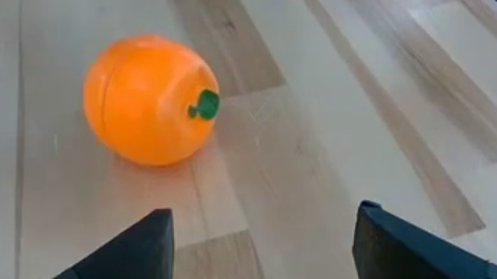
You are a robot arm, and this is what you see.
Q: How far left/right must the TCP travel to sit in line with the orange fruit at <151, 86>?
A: Left 4 cm
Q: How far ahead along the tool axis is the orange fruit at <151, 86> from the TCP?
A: 8 cm
